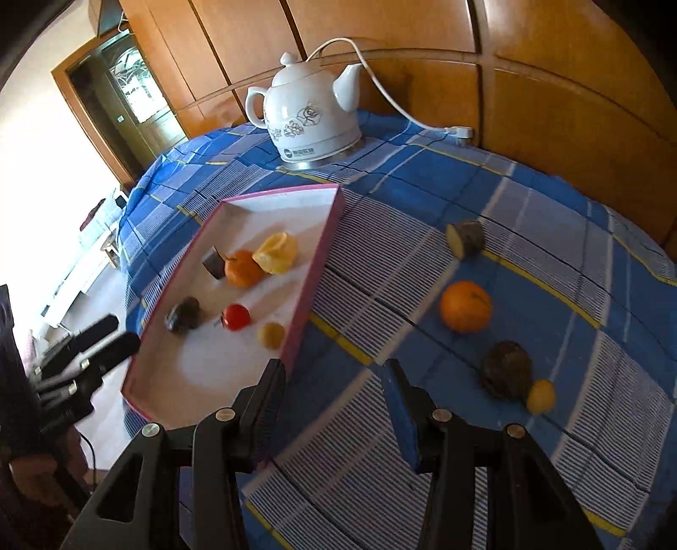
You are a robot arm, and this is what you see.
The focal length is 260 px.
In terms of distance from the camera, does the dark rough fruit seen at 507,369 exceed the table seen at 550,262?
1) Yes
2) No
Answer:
2
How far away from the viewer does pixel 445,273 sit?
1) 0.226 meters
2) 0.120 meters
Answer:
1
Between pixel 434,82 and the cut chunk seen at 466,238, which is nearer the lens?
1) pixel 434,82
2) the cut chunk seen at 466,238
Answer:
2
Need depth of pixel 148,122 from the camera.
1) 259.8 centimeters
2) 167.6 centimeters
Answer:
1
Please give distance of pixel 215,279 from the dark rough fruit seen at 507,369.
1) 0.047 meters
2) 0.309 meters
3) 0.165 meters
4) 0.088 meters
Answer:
2
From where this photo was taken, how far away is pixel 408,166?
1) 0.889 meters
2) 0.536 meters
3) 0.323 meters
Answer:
3
